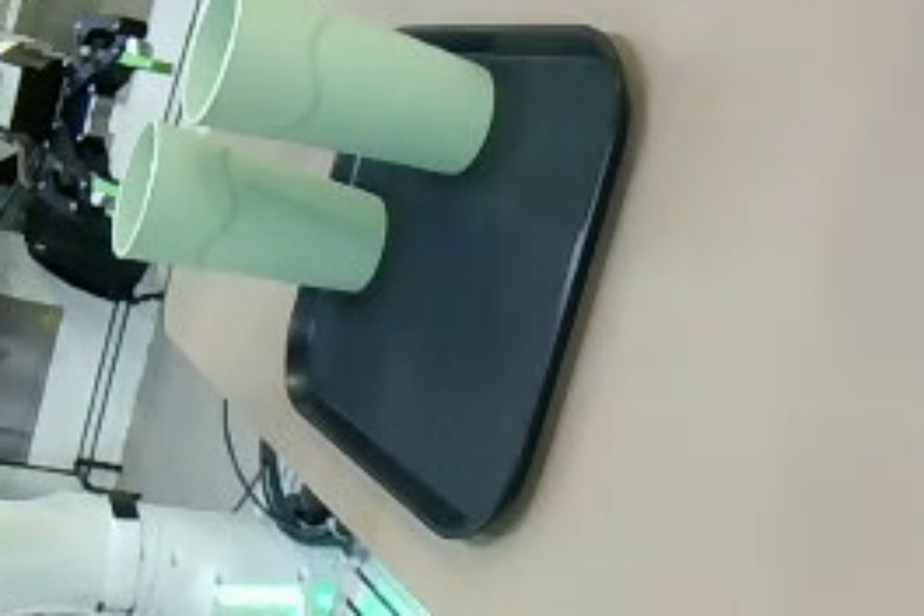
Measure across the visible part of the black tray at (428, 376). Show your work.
True size ≈ 26.3 cm
Opposite edges: (388, 487), (516, 29)
Size in pixels = √((516 - 388)² + (487 - 29)²) = 476 px
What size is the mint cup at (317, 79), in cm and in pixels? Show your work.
True size ≈ 17.1 cm
Opposite edges: (193, 41), (484, 132)
Size in pixels = √((484 - 193)² + (132 - 41)²) = 305 px
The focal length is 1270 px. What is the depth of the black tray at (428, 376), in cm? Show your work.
Distance = focal length × true size / size in pixels = 1270 × 26.3 / 476 = 70.2 cm
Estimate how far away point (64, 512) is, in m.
1.07
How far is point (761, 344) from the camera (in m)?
0.47
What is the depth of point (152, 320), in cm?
466.5
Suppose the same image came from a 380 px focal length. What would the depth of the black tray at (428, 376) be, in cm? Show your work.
Distance = focal length × true size / size in pixels = 380 × 26.3 / 476 = 21.0 cm
